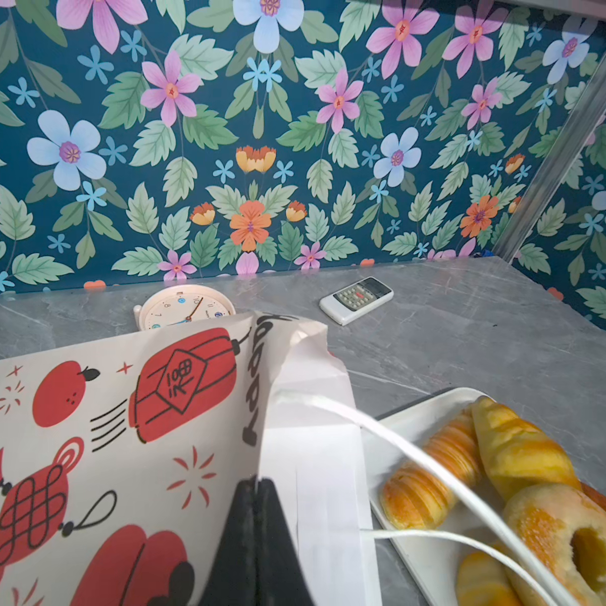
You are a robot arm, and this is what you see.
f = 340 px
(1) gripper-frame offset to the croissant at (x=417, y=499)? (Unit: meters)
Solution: 0.142 meters to the right, then 0.186 meters down, then 0.131 meters forward.
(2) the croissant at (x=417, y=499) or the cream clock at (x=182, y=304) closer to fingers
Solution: The croissant.
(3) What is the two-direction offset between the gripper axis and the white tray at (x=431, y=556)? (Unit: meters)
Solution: 0.151 meters to the right, then 0.222 meters down.
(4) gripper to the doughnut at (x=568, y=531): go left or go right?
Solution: Right.
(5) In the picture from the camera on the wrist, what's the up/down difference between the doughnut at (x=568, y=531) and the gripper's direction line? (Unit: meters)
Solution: 0.147 meters down.
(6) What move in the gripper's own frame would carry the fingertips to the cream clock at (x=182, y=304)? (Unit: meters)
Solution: 0.099 meters to the left, then 0.116 meters down, then 0.354 meters forward.
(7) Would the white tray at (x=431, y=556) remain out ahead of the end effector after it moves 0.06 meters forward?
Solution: Yes.
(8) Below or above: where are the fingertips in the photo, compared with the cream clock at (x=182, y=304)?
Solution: Below.
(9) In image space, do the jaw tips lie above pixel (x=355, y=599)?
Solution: Yes.
